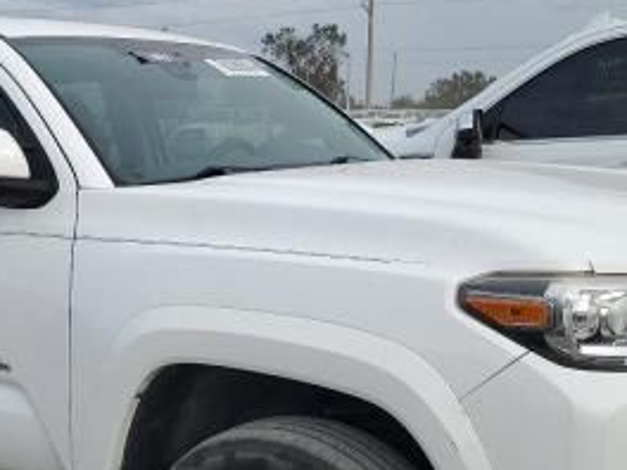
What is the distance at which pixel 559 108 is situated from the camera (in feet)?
22.7

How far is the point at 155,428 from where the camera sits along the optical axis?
3.24m

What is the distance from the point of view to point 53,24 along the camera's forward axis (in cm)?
403

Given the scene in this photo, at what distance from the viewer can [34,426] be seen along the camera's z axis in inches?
130

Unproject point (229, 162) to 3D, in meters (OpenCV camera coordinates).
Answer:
(-0.25, -0.21, 3.70)

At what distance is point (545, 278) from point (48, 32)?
6.33 feet

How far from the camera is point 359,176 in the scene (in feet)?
11.3

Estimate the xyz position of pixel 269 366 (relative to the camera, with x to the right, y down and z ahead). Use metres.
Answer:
(-0.10, 0.30, 2.89)

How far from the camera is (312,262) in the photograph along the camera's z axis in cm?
287

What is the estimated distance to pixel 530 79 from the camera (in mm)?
6986

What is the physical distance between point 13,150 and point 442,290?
1228 millimetres

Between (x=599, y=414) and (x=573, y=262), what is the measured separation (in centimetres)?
32

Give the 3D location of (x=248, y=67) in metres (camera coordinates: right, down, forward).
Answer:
(-0.23, -0.58, 4.47)

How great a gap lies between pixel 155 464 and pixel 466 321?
1074 millimetres

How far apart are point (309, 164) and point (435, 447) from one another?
1.42m

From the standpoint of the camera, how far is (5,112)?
11.6 ft

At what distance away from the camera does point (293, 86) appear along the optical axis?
4.63m
